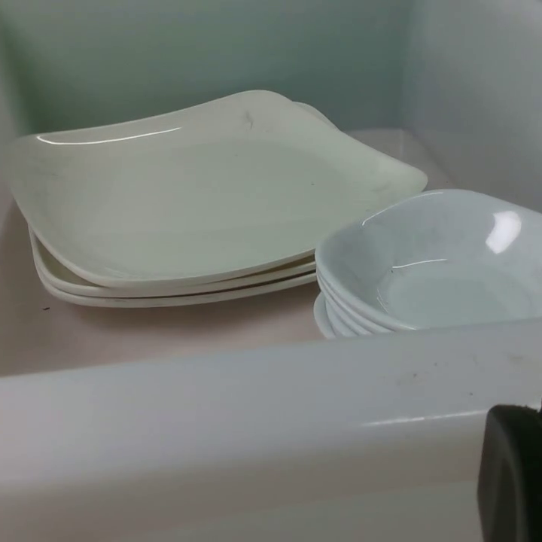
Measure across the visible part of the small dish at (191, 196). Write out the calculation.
Physical span ≈ 24.8 cm
Opposite edges: (32, 227), (386, 155)
Span in pixels = √((386 - 32)² + (227 - 155)²) = 361 px
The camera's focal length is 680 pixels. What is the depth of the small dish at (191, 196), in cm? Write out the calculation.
Distance from the camera = focal length · physical span / span in pixels = 680 · 24.8 / 361 = 46.7 cm
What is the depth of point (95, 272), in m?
0.392
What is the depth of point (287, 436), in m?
0.133
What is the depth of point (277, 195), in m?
0.480
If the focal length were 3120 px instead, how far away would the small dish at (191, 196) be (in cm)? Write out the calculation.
Distance from the camera = focal length · physical span / span in pixels = 3120 · 24.8 / 361 = 214.3 cm
